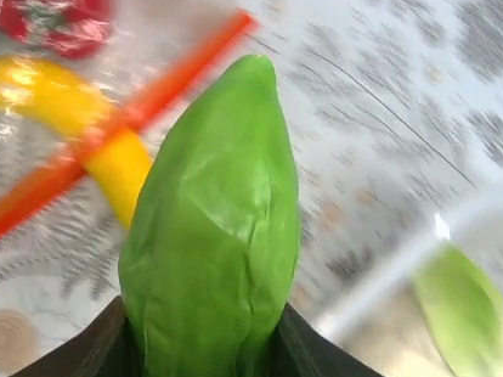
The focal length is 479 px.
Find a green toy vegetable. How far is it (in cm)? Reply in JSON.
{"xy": [209, 253], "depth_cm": 9.8}
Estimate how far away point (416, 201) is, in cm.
32.8
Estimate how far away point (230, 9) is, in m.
0.303
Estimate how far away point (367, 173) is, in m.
0.322
